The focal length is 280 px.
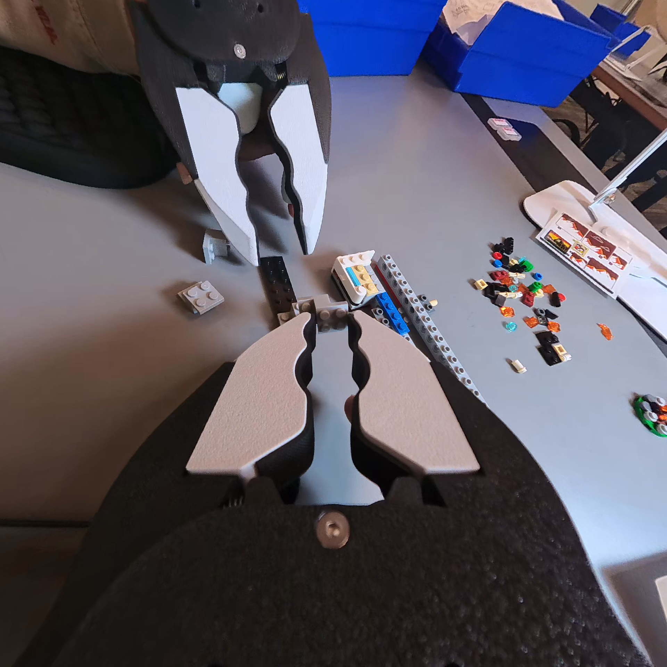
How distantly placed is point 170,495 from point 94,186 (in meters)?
0.229

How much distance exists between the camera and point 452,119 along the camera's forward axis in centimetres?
39.5

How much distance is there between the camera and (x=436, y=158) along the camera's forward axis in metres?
0.333

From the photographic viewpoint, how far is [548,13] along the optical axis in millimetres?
436

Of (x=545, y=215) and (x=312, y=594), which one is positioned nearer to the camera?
(x=312, y=594)

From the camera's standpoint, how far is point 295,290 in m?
0.195

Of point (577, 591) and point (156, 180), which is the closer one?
point (577, 591)

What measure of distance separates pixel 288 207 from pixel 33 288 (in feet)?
0.534

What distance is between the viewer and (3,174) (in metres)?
0.179

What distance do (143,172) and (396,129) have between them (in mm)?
289

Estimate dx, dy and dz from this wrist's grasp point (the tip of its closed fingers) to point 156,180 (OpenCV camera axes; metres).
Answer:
(-0.130, -0.105, 0.062)

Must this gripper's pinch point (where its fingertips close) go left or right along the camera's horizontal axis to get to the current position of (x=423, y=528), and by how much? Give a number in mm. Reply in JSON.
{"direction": "right", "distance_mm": 16}

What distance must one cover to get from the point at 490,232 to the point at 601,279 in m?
0.128

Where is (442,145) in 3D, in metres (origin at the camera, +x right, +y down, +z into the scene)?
(0.136, -0.236, 0.351)

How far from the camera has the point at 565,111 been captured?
2424 mm

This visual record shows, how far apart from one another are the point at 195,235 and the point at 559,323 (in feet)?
1.012

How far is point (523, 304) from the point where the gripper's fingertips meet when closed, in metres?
0.201

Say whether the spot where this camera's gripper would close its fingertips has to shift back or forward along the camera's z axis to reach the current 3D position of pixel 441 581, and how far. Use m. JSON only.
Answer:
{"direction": "back", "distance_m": 0.101}

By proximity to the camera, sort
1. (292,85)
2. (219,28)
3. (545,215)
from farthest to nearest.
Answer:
1. (545,215)
2. (292,85)
3. (219,28)

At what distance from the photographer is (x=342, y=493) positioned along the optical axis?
14.4 cm

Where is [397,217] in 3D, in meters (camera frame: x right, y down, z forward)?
(0.060, -0.108, 0.262)

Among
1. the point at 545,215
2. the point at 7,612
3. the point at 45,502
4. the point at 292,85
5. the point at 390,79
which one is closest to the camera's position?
the point at 7,612

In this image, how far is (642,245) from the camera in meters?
0.337

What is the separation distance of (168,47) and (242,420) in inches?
7.09

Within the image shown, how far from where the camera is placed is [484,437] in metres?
0.070

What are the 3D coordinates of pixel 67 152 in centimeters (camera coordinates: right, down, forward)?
(-17.0, -11.6, 17.9)

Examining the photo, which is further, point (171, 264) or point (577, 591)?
point (171, 264)
